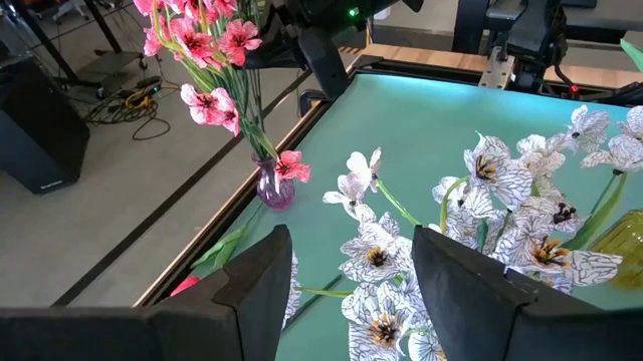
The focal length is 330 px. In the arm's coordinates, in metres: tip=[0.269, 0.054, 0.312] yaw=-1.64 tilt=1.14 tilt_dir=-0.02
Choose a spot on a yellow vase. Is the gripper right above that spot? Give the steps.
Yellow vase: pixel (619, 242)
Spot straight below the gripper: (357, 284)
Gap right in the image: about 0.302 m
Gap up in the image: about 0.150 m
Image right, in the arm's axes = (cos(yaw), sin(yaw)) = (cos(-1.64), sin(-1.64)) = (-0.069, -0.998)
Image up, in the arm's axes = (-sin(yaw), cos(yaw)) = (0.998, -0.069)
Move = gap right * image right + gap up * image up = 0.302 * (-0.069, -0.998) + 0.150 * (0.998, -0.069) = (0.129, -0.312) m
Goal = tip + move = (0.269, 0.054) + (0.129, -0.312) = (0.398, -0.258) m
Distance to move = sqrt(0.129^2 + (-0.312)^2) = 0.338 m
Lined up (within 0.02 m)? 0.338 >= 0.02, so no
